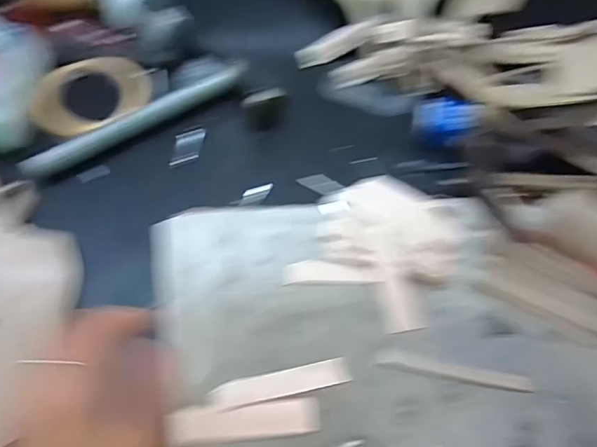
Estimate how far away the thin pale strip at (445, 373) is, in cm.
33.4
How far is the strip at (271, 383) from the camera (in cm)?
32.2
